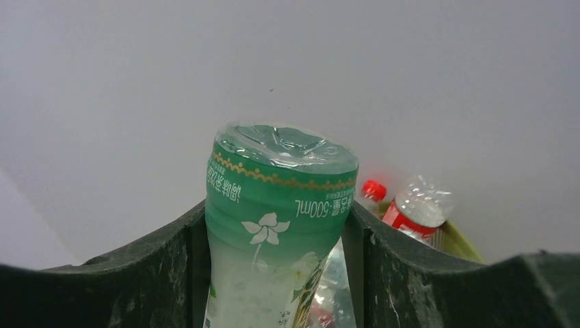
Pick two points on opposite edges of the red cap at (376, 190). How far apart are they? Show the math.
True size: about 3.2 cm
Endpoints: (364, 184), (385, 195)
Apparent size = sqrt((385 - 364)^2 + (195 - 184)^2) = 24 px
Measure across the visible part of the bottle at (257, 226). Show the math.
True size: about 5.4 cm
Endpoints: (206, 223), (341, 231)
Apparent size = sqrt((341 - 206)^2 + (231 - 223)^2) = 135 px
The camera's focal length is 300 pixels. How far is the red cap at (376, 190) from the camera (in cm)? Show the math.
Distance from the camera = focal length * true size / apparent size = 300 * 3.2 / 24 = 40.0 cm
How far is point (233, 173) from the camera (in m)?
0.10
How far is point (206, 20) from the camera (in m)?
0.35
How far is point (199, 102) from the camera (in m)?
0.41
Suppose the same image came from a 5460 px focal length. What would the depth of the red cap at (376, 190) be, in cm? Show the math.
Distance from the camera = focal length * true size / apparent size = 5460 * 3.2 / 24 = 728.0 cm
